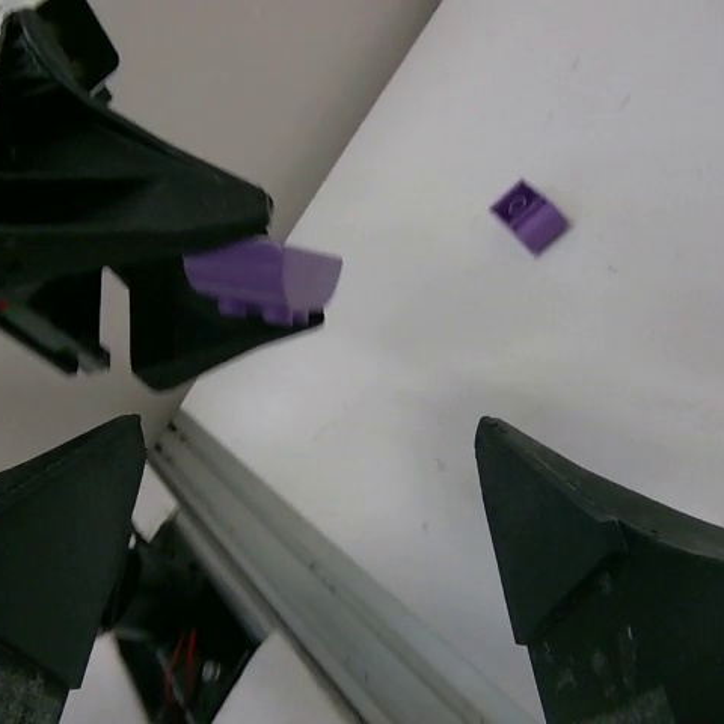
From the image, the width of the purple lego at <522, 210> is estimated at 31 mm.
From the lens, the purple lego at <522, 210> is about 417 mm away.
